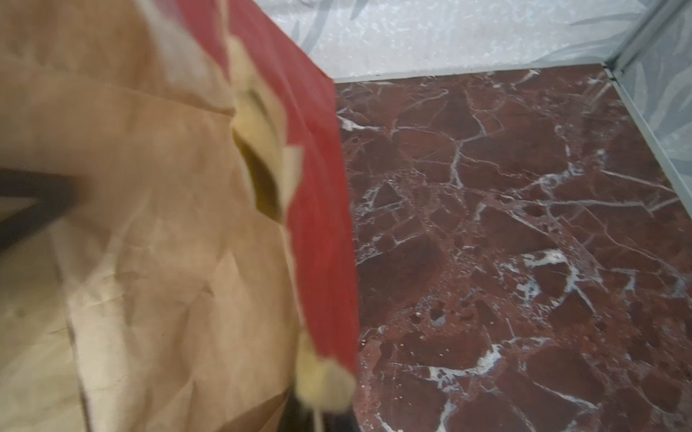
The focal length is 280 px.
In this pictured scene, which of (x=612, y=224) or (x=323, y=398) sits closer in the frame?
(x=323, y=398)

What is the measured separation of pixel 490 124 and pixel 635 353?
0.326 meters

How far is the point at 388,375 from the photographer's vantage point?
1.120 feet

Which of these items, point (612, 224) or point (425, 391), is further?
point (612, 224)

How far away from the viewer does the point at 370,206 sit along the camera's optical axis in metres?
0.433

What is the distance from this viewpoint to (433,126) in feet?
1.617

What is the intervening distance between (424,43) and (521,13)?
15.3cm

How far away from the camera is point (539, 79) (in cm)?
52.7

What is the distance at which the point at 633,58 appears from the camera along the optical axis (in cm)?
54.2

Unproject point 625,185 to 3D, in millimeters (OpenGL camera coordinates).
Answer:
(389, 41, -439)

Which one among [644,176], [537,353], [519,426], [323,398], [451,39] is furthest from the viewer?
[451,39]

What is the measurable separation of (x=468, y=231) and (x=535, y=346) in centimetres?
14.3

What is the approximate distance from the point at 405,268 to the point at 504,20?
437 mm

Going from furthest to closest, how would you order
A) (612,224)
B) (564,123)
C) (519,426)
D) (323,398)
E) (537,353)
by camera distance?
(564,123)
(612,224)
(537,353)
(519,426)
(323,398)

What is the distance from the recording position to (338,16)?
0.480 m

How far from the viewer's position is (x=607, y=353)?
0.352 metres

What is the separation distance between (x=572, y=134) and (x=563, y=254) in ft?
0.642

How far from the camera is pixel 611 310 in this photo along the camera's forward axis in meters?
0.371

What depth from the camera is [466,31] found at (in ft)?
1.694

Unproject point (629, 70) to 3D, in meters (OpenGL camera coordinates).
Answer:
(0.499, 0.243, -0.554)

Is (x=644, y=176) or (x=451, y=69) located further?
(x=451, y=69)

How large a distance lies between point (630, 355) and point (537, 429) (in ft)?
0.441

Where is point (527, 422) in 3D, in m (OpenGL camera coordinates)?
(0.190, -0.204, -0.324)
